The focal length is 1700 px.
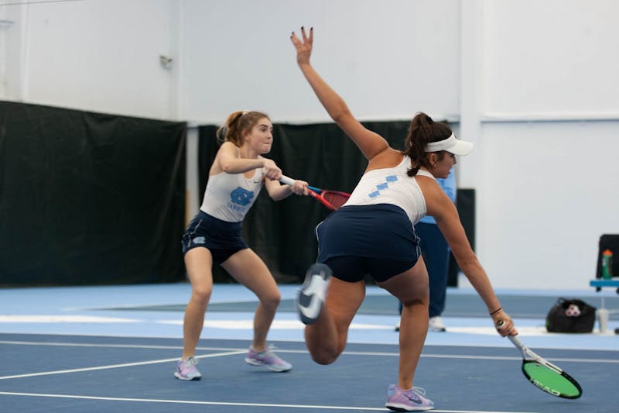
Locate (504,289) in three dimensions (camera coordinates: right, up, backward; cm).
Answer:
(327, -139, -2846)

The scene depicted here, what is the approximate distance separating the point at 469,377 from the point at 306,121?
2169cm

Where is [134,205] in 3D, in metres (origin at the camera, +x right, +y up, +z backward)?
(-3.19, 0.01, -30.95)

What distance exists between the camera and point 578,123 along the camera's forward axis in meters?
28.2

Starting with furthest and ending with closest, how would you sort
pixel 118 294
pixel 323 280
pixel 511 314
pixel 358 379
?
pixel 118 294 > pixel 511 314 > pixel 358 379 > pixel 323 280

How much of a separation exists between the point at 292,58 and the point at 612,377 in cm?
2218

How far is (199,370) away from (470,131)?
19.2 m

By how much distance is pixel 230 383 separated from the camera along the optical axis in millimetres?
9399

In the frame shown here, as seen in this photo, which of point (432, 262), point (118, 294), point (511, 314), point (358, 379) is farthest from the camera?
point (118, 294)

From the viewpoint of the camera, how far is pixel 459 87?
29.5 m

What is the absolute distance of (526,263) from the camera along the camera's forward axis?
94.9ft

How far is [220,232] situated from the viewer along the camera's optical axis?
32.9 ft

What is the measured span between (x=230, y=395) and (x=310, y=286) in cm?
220

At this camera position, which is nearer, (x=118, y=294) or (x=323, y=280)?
(x=323, y=280)

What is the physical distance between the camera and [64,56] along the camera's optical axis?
2903cm

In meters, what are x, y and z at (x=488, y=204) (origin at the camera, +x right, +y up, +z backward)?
(3.09, 0.04, -29.29)

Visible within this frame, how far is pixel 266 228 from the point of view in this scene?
31.2 metres

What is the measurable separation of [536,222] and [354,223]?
72.2 ft

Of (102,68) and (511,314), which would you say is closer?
(511,314)

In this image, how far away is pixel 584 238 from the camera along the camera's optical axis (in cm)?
2830

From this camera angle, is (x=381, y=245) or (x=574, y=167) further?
(x=574, y=167)

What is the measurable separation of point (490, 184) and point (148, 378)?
20132 mm

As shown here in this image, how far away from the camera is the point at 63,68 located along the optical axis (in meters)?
29.0
